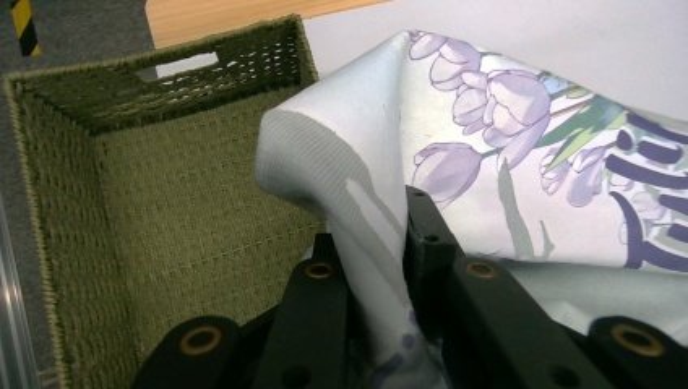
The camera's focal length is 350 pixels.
(1) Tell me the distance from the viewpoint to pixel (594,350). A rough figure will do.
Solution: 6 cm
(2) Pixel (52,65) — depth? A rough figure will do.
Solution: 109 cm
(3) Between pixel (36,123) and pixel (369,190), what's the distance? A rough figure will do.
Solution: 37 cm
(4) Guess how far pixel (367,211) is from the lens. A rough figure will do.
Solution: 7 cm
(5) is pixel (36,123) further away than 20 cm from cam
Solution: yep
(6) How far away does pixel (227,222) sit from the point where this was shot? A rough figure will do.
Solution: 40 cm
(7) What distance is pixel (369,190) from the camera at? A rough figure will do.
Solution: 7 cm
